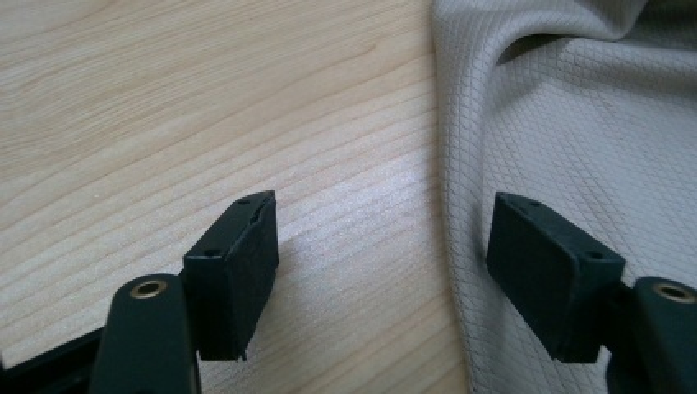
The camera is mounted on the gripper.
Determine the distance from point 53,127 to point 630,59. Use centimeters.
22.5
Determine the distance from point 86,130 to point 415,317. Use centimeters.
13.5
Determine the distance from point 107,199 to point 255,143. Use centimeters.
5.2
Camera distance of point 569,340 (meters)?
0.065
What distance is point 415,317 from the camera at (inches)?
3.9
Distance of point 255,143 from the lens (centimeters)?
13.0
